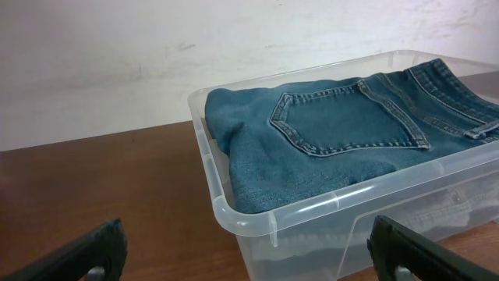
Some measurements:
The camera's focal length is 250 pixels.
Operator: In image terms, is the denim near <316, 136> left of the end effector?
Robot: Nope.
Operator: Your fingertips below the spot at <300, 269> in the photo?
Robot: Nope.
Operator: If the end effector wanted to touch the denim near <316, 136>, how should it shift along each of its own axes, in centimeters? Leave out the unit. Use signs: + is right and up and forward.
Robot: (7.3, -4.7, 18.4)
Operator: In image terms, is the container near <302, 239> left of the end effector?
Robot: Nope.
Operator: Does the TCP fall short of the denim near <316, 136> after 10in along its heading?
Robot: Nope.
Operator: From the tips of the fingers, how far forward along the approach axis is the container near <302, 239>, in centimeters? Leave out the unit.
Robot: 6.1
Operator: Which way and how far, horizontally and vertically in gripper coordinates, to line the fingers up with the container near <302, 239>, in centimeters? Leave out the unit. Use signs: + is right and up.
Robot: (3.8, -7.1)
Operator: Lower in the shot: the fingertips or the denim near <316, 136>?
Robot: The fingertips.
